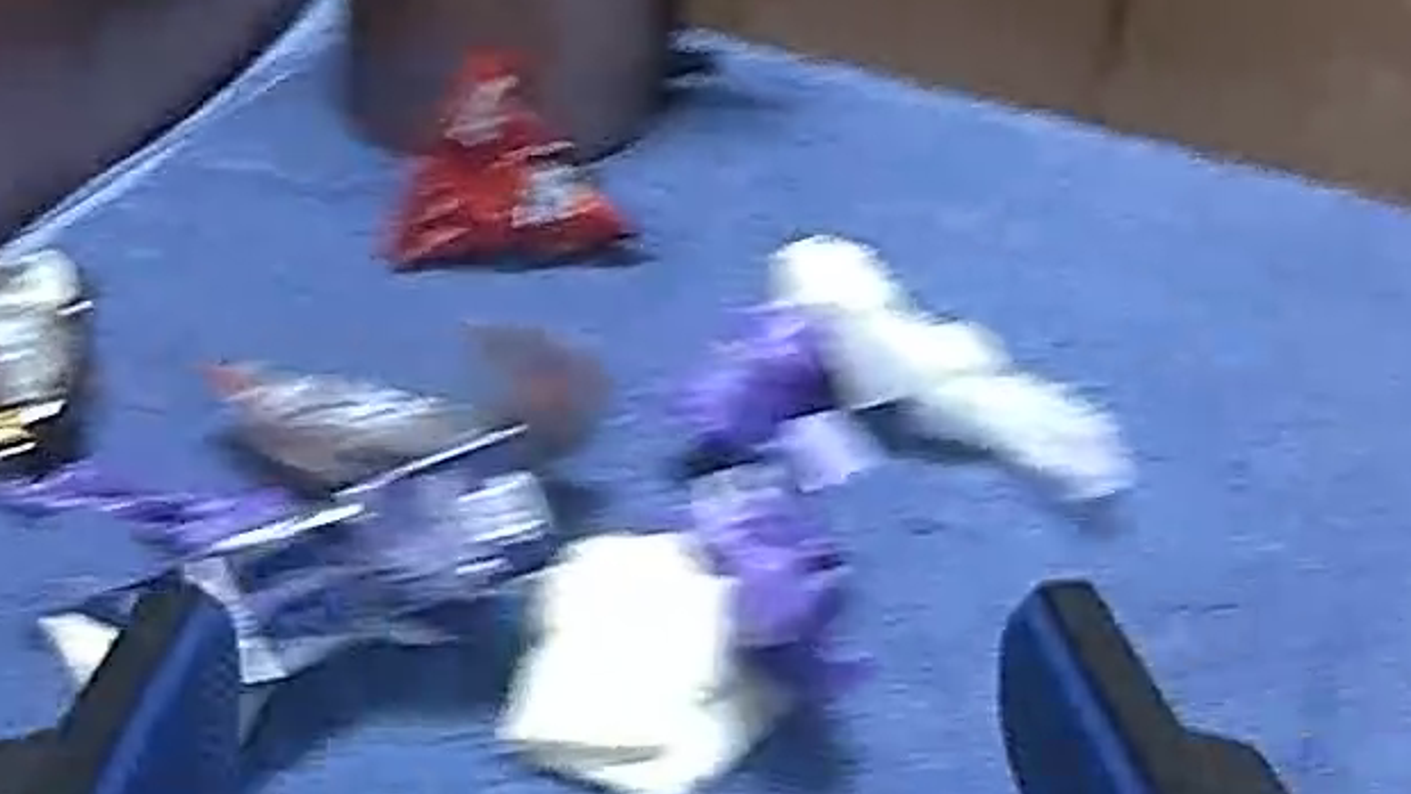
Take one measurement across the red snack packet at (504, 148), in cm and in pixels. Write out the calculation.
Actual size ≈ 7.8 cm
Edges: (501, 53), (509, 263)
Apparent size = √((509 − 501)² + (263 − 53)²) = 210 px
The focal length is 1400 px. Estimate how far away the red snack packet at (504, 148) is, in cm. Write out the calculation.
Distance from the camera = focal length × actual size ÷ apparent size = 1400 × 7.8 ÷ 210 = 52.0 cm
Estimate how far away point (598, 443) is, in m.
0.445
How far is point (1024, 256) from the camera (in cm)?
55.5
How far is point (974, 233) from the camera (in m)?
0.568
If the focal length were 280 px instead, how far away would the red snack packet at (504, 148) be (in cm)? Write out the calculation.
Distance from the camera = focal length × actual size ÷ apparent size = 280 × 7.8 ÷ 210 = 10.4 cm
